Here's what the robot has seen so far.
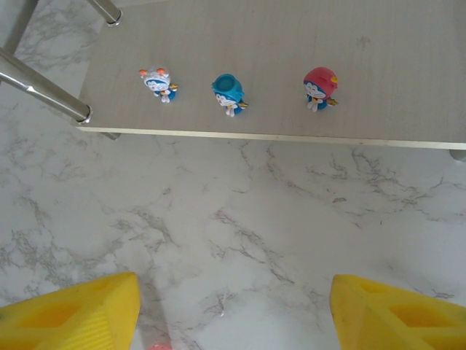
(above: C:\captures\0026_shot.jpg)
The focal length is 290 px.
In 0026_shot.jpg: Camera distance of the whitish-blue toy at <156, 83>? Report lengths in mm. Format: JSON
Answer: {"value_mm": 324}
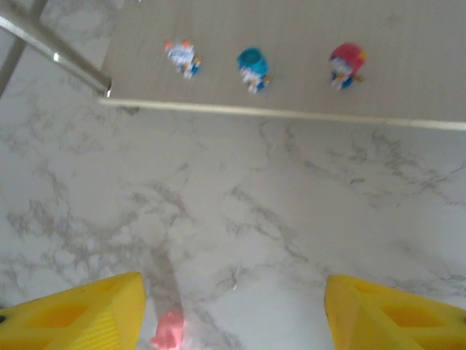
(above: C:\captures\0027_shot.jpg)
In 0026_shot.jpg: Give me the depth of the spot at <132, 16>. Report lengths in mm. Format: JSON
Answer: {"value_mm": 420}
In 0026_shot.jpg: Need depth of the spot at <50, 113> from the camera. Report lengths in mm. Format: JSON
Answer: {"value_mm": 517}
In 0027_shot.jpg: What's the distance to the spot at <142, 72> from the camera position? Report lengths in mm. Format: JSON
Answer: {"value_mm": 385}
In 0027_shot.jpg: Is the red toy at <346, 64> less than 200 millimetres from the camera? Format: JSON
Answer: {"value": false}
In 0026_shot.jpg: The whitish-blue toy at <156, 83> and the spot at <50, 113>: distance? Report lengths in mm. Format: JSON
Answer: {"value_mm": 313}
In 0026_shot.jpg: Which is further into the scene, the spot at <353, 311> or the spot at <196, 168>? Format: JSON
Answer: {"value": "spot at <196, 168>"}
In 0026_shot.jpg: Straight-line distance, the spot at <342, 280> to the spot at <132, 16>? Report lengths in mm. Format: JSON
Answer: {"value_mm": 466}
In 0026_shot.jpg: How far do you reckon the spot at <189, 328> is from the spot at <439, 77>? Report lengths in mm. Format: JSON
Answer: {"value_mm": 375}
